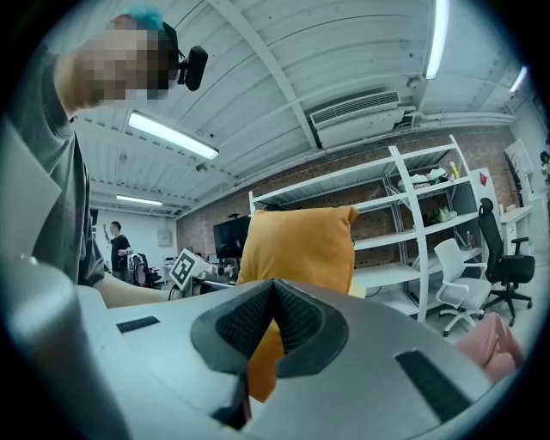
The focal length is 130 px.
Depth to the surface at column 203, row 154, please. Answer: about 1.57 meters
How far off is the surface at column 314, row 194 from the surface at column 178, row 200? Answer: about 3.89 meters
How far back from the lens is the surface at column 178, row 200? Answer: about 3.46 meters
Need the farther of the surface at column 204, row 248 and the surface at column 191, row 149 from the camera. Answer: the surface at column 204, row 248
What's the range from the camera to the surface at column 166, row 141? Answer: about 1.51 meters
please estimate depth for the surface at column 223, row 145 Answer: about 1.74 meters
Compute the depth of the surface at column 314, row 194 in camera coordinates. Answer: about 2.04 meters
